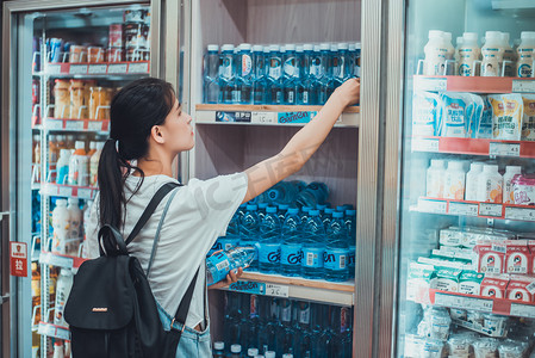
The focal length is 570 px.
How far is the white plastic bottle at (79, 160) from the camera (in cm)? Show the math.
Edges: (80, 141), (77, 186)
Physical size ≈ 23.1 cm
Apparent size = √((80 − 77)² + (186 − 141)²) = 45 px
Depth = focal length × physical size ÷ apparent size = 570 × 23.1 ÷ 45 = 292.6 cm
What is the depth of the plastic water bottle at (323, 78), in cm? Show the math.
Edges: (323, 44), (322, 105)
Physical size ≈ 24.7 cm
Apparent size = √((323 − 322)² + (105 − 44)²) = 61 px
Depth = focal length × physical size ÷ apparent size = 570 × 24.7 ÷ 61 = 230.8 cm
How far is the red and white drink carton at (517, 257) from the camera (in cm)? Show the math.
Edges: (517, 239), (517, 273)
Physical size ≈ 12.3 cm
Apparent size = 273 − 239 = 34 px
Depth = focal length × physical size ÷ apparent size = 570 × 12.3 ÷ 34 = 206.2 cm
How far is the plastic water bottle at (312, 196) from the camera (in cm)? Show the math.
Edges: (297, 194), (328, 194)
Physical size ≈ 14.2 cm
Apparent size = 328 − 297 = 31 px
Depth = focal length × physical size ÷ apparent size = 570 × 14.2 ÷ 31 = 261.1 cm
